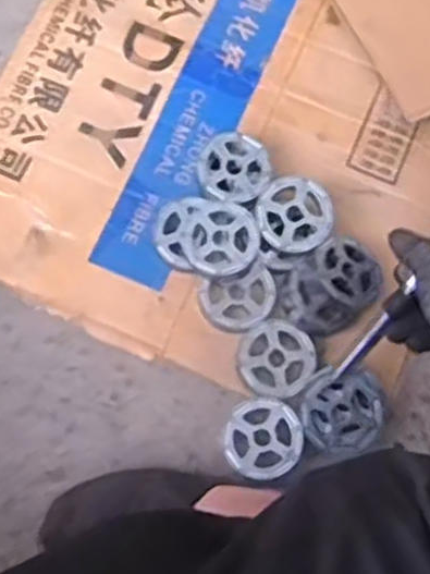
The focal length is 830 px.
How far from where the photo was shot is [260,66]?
0.944 metres

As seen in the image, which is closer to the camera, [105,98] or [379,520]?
[379,520]

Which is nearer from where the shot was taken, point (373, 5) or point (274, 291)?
point (274, 291)

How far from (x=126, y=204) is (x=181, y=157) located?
0.260 feet

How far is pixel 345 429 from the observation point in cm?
80.5

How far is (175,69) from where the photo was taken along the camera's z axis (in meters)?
0.936

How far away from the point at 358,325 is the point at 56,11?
0.495 metres

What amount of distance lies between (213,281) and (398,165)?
24.8 centimetres

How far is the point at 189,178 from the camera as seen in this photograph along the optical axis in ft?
2.973

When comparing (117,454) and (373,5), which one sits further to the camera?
(373,5)

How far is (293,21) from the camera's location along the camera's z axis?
96.0cm

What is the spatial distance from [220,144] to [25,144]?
218 mm

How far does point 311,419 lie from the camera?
2.638 feet

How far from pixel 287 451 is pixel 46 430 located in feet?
0.792

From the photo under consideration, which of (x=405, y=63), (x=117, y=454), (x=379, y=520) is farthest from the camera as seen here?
(x=405, y=63)

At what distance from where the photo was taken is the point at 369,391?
0.805 meters

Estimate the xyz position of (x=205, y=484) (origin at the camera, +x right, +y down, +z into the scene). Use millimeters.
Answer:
(-9, 188, 793)

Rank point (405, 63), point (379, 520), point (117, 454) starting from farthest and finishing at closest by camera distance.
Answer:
point (405, 63) > point (117, 454) > point (379, 520)

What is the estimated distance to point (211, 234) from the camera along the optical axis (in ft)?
2.789

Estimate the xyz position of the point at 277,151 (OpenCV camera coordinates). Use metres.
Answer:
(0.069, -0.150, 0.921)

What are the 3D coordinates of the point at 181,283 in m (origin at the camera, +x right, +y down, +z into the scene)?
(-0.035, -0.004, 0.870)

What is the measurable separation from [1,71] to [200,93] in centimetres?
22.6

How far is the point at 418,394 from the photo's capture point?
85.8 cm
